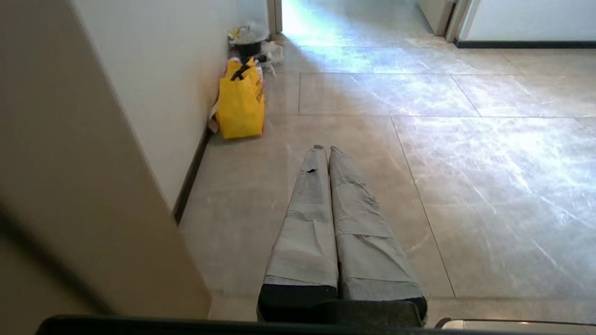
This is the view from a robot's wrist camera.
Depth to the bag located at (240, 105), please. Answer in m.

1.102 m.

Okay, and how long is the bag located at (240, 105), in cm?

30.9 cm.

